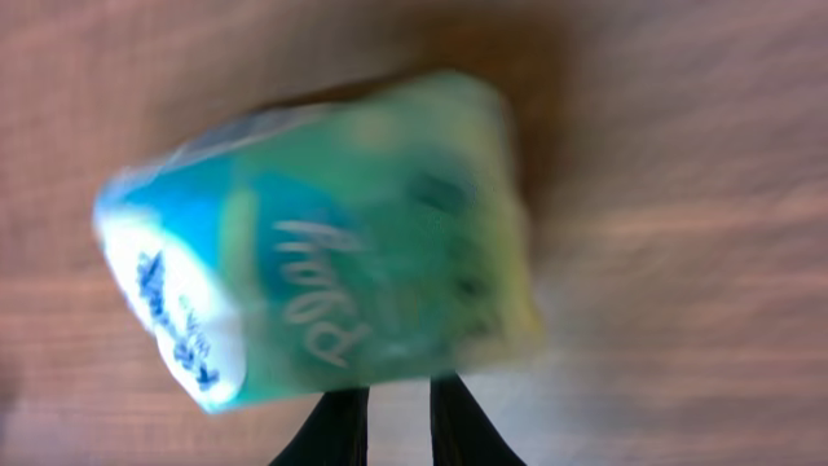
Which way should you move, and how far in each direction, so you point directly at the teal packet at x=315, y=247? [centimetres] Roughly is fine. -> 2 cm to the left and 4 cm up, roughly.
